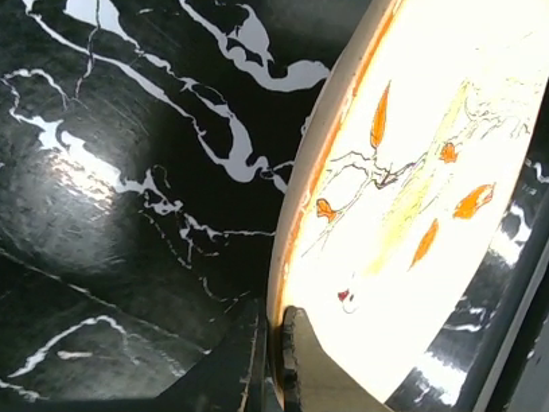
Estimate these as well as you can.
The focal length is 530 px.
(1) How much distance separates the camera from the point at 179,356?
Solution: 20.8 centimetres
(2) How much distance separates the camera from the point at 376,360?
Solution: 21.8 centimetres
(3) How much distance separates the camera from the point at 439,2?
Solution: 16.3 centimetres
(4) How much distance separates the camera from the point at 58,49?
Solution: 18.6 centimetres
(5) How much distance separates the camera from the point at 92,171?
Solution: 19.1 centimetres
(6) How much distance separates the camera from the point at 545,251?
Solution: 31.9 centimetres
